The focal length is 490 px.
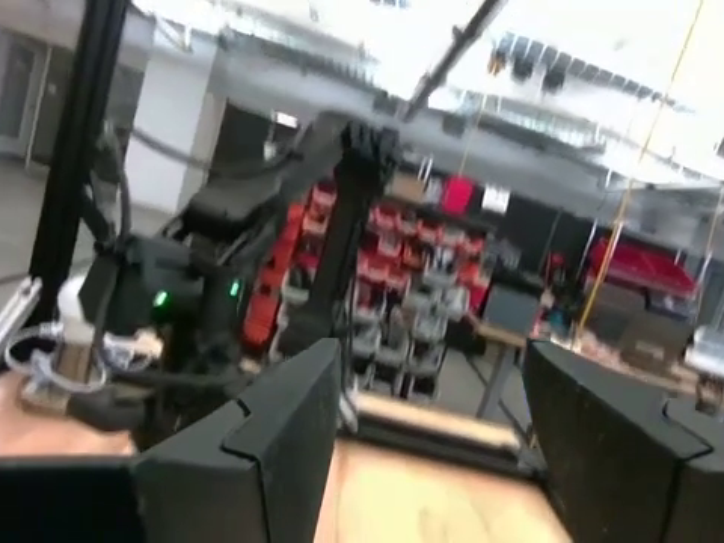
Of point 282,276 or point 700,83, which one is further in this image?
point 700,83

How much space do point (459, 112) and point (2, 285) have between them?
3.712 m

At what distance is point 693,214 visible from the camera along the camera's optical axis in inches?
168.09

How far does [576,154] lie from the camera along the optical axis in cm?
435.5

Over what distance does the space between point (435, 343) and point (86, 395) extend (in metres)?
2.076

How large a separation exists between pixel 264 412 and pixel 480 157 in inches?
184.55

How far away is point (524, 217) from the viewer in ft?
14.719

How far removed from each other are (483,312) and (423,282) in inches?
12.75

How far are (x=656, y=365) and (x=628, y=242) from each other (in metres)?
2.192

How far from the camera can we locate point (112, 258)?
358mm

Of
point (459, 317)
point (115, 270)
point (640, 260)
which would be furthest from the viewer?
point (640, 260)

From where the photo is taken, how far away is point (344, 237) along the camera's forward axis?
2.060ft

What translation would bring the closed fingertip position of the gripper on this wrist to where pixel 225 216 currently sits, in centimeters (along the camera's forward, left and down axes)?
(30.1, 12.8, -6.5)

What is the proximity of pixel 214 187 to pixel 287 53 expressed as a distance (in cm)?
461.7

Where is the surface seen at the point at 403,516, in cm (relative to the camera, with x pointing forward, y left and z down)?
(54.5, -4.7, 27.7)

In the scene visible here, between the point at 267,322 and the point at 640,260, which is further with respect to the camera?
the point at 640,260

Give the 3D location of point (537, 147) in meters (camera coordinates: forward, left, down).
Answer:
(4.403, -1.619, -1.145)

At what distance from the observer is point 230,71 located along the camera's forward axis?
4.698 metres

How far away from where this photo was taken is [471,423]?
832 mm

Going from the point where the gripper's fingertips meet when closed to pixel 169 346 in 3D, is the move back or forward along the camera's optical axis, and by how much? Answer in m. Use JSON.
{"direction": "forward", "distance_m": 0.303}

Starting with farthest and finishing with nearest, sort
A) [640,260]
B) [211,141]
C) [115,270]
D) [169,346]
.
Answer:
[211,141]
[640,260]
[169,346]
[115,270]

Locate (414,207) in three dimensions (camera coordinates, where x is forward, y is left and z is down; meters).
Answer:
(2.285, -0.247, -0.301)

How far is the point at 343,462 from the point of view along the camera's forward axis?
62.3 cm

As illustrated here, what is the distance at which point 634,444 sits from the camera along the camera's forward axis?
64 mm

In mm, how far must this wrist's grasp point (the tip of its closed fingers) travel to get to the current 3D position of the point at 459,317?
2226

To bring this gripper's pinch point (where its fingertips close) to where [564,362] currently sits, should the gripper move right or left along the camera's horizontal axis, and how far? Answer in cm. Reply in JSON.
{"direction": "right", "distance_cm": 2.1}

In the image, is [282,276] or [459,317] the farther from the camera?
[282,276]
